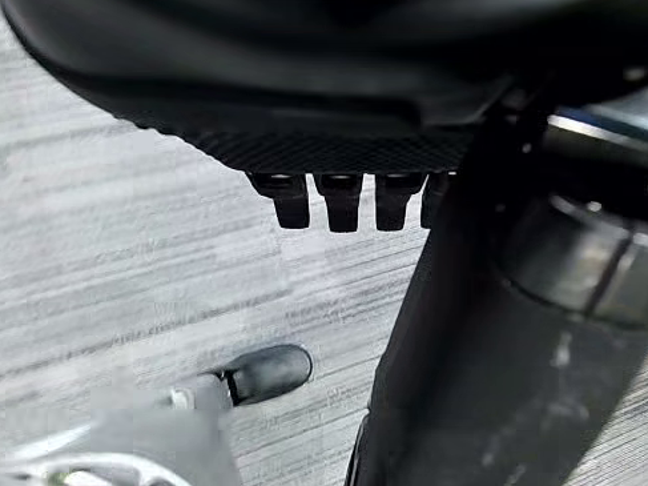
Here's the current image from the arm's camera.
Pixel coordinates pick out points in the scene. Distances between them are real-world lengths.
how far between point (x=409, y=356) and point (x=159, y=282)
The distance is about 58.9 centimetres.
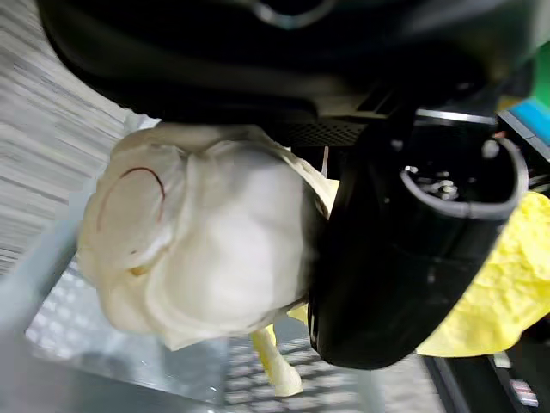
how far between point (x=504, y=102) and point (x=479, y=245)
The distance is about 3.6 centimetres.
